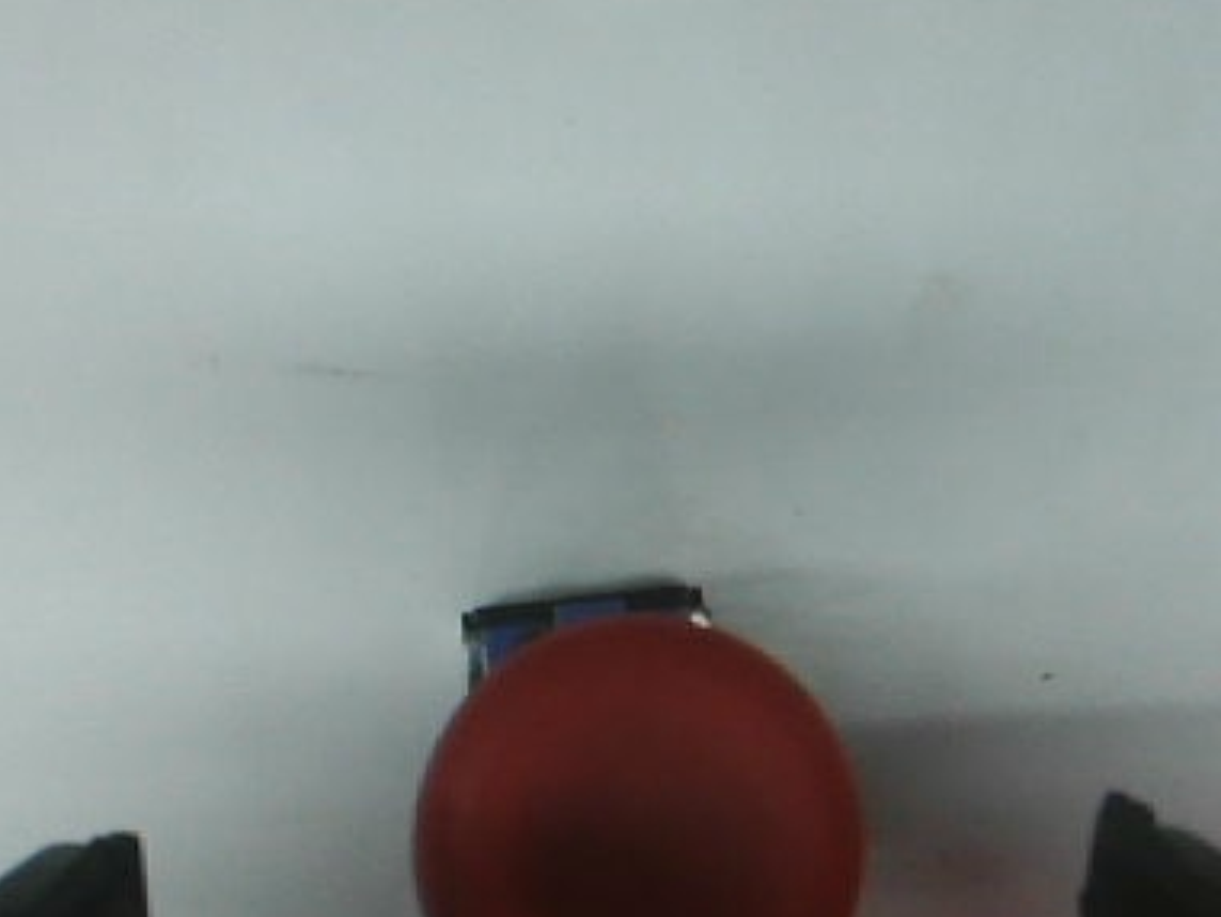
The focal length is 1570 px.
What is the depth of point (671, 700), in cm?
13.4
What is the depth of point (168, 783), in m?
0.205
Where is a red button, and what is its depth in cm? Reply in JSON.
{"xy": [642, 835], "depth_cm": 13.5}
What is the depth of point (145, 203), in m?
0.204
